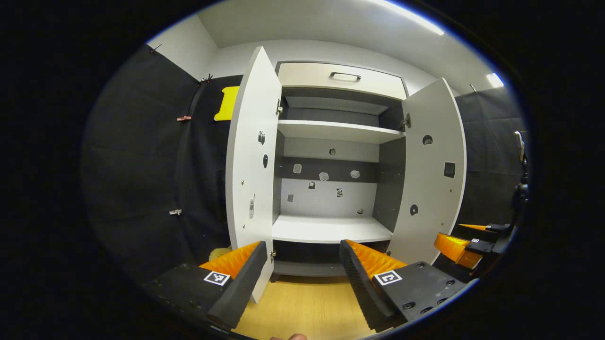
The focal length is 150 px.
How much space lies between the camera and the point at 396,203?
0.524 m

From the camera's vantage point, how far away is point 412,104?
367 mm

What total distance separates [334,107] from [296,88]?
11.29 inches

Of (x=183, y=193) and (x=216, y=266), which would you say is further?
(x=183, y=193)

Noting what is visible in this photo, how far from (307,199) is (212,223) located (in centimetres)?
69.6

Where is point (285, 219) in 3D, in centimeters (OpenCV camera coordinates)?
(-7.8, 25.2, 68.1)

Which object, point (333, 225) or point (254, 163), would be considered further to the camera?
point (333, 225)

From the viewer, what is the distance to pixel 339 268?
532mm

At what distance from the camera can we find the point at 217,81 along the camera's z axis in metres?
0.818

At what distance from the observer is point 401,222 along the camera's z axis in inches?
17.14

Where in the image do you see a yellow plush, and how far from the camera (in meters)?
[221,250], 0.657 meters

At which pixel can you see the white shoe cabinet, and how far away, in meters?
[330, 226], 0.620 meters

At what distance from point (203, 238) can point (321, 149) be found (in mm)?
1092

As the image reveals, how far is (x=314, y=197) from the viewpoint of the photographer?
0.744 meters

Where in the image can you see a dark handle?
(345, 75)

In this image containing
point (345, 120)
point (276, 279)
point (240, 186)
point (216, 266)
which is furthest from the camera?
point (345, 120)

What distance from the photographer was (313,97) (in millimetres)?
551

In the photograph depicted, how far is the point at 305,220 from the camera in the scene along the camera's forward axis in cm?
67.3

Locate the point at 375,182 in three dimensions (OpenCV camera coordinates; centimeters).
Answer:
(39.2, 6.4, 74.2)

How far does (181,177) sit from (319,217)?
92.8 centimetres
